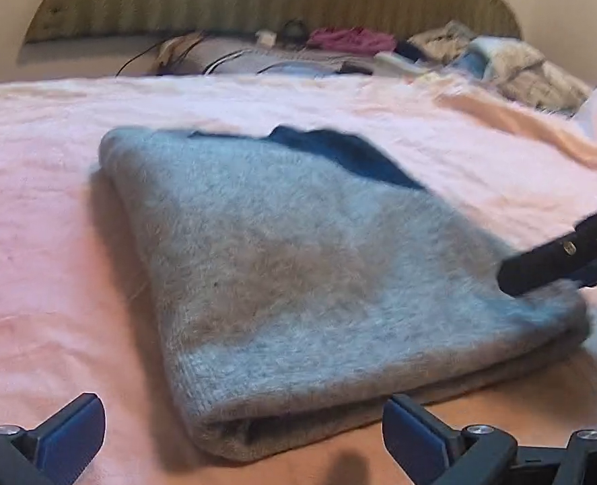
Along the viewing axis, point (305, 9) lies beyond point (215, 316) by 131.8 cm.
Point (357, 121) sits 56.6 cm from the camera.
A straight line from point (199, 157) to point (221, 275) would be 9.4 cm long.
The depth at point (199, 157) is 26.1 cm.
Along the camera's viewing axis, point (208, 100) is 56.5 cm out.
